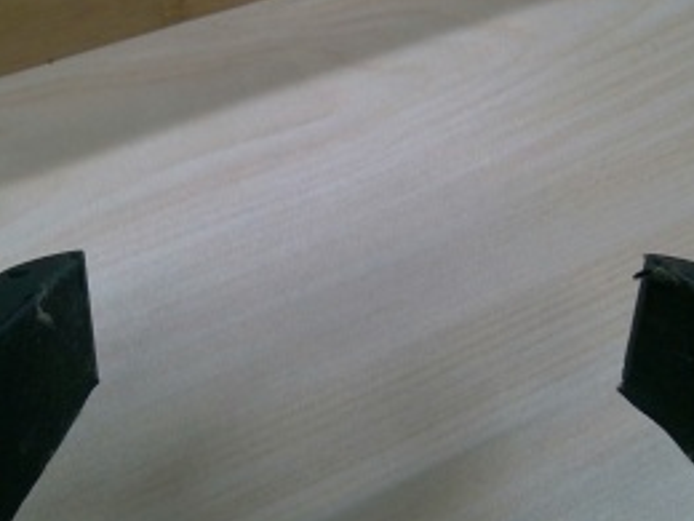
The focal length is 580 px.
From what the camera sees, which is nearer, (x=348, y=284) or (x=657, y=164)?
(x=348, y=284)

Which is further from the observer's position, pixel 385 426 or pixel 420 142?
pixel 420 142

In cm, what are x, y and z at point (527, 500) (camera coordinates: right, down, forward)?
(3.6, 4.8, 11.9)

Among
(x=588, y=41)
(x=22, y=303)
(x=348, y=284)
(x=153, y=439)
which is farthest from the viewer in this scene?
(x=588, y=41)

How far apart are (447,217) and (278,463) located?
0.071m

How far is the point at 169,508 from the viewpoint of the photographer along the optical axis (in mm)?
110

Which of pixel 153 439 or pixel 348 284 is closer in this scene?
pixel 153 439

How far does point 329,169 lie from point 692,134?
0.343ft

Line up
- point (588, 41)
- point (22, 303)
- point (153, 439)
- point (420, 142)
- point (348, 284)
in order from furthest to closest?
point (588, 41) → point (420, 142) → point (348, 284) → point (153, 439) → point (22, 303)

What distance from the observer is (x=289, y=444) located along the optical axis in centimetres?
11.8

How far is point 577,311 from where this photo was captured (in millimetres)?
139

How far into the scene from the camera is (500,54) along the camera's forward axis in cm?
17.4

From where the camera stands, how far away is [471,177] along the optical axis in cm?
15.3

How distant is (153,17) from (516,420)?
0.463 ft

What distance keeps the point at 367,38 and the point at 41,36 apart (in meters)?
0.091

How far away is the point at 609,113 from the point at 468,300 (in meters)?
0.076

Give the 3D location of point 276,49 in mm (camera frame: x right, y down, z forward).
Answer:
(-21, -61, 165)

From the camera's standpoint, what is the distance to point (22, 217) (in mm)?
133

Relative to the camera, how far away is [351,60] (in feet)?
0.547

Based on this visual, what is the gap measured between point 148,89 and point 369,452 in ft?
0.360

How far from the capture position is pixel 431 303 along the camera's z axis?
136 millimetres

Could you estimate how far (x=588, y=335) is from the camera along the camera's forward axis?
0.450 ft

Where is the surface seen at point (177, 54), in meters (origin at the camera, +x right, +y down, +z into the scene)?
(-0.048, -0.059, 0.160)
